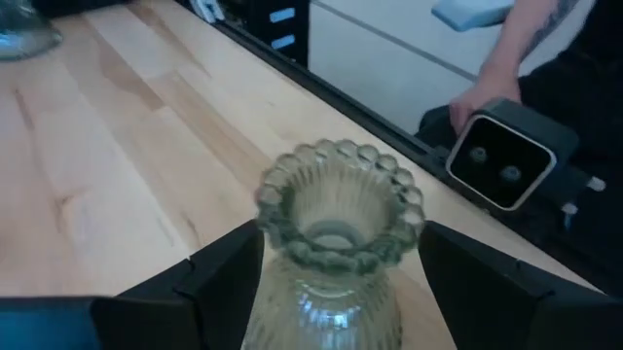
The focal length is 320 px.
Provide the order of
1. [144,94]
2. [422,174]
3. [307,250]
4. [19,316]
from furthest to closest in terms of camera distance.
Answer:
[144,94]
[422,174]
[307,250]
[19,316]

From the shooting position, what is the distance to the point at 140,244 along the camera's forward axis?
16.4 cm

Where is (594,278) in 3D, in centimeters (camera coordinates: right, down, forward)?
(14.0, 5.1, 15.6)

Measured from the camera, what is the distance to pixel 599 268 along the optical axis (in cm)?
15.9

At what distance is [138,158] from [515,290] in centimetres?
21.3

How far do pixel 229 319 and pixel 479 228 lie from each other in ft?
0.497

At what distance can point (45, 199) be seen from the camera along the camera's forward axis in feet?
0.592

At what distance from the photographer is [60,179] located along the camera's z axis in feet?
0.627

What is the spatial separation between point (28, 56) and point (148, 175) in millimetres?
207

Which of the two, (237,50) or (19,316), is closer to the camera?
(19,316)

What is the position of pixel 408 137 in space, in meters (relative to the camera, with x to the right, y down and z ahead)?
(0.066, -0.028, 0.221)

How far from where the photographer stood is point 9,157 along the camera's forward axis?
0.202 m

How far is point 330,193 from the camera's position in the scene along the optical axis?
3.56 inches

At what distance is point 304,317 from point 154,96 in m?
0.219

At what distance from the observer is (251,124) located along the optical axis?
0.231m

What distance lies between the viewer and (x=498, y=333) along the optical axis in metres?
0.068

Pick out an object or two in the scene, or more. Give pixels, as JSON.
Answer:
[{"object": "ribbed glass candle holder", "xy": [335, 233]}]

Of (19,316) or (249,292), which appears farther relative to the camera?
(249,292)
